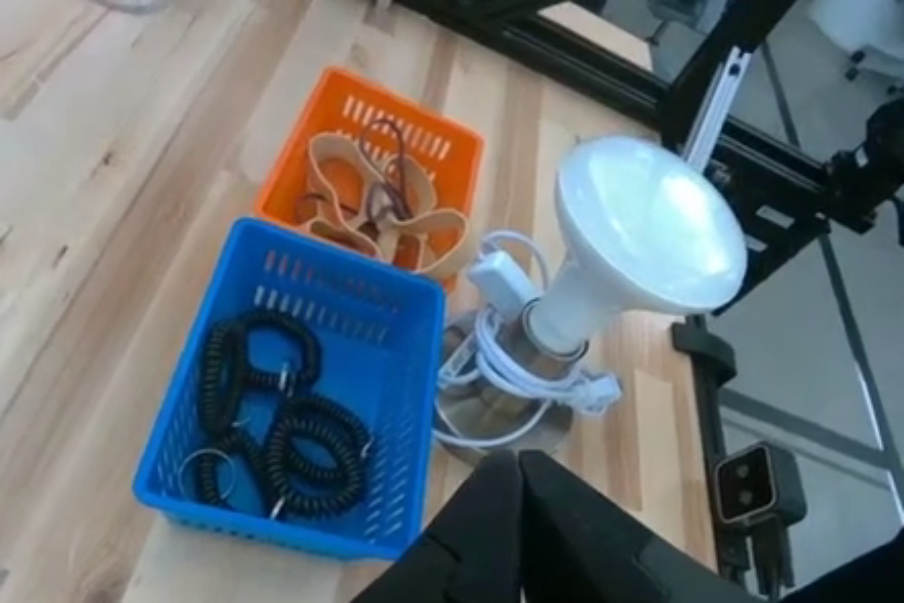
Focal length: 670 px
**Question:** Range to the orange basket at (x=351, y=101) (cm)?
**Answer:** 44.1

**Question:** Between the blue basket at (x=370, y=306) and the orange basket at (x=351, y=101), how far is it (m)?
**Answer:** 0.162

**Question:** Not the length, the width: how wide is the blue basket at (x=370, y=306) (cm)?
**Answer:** 11.3

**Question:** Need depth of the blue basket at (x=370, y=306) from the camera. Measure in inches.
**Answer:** 14.5

